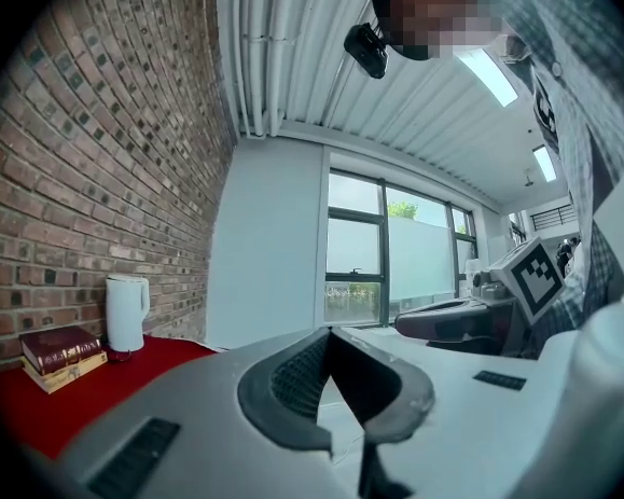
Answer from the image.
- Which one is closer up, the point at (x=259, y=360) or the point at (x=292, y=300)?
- the point at (x=259, y=360)
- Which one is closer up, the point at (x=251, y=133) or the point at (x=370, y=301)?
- the point at (x=251, y=133)
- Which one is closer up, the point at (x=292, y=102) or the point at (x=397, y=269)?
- the point at (x=292, y=102)
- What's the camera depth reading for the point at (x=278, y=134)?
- 1.7 metres
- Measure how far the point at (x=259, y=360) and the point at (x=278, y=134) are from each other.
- 2.2 metres
